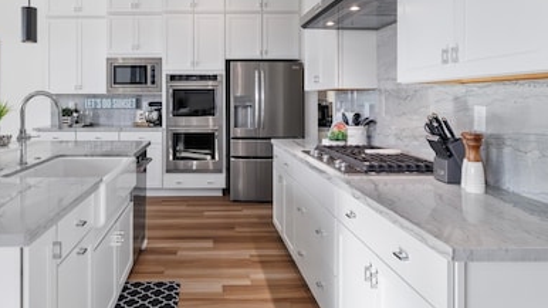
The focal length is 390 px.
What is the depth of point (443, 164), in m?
1.688
